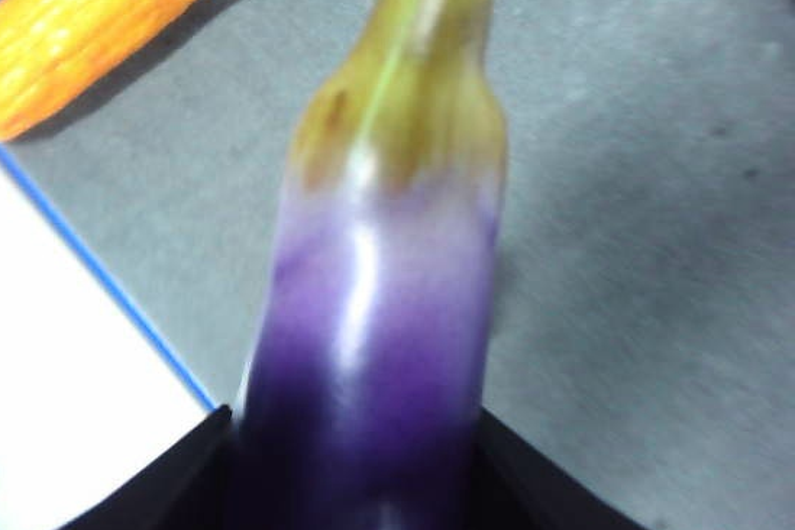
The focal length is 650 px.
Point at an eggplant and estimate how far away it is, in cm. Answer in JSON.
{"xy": [375, 358], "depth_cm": 8.9}
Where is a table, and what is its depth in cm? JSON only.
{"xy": [636, 212], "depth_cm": 29.6}
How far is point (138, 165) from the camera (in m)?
0.292
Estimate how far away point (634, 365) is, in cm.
30.1
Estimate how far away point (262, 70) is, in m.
0.290
